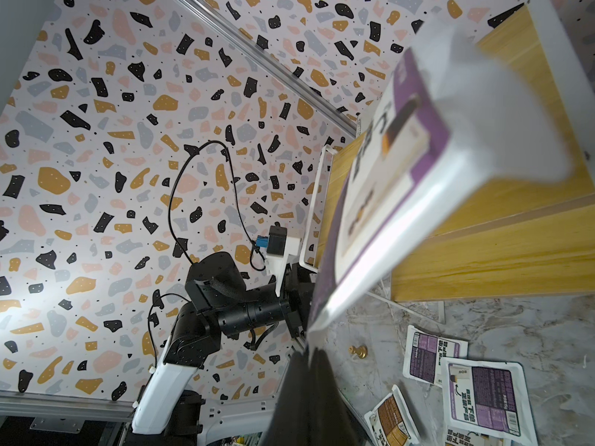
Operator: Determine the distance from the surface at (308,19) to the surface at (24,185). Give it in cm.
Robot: 76.2 cm
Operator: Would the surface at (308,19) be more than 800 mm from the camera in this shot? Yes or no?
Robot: No
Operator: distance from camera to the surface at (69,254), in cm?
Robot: 66.7 cm
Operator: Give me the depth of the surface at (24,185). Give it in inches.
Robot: 24.6 in
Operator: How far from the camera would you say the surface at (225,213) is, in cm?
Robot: 79.6 cm
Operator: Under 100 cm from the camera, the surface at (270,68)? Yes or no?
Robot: Yes
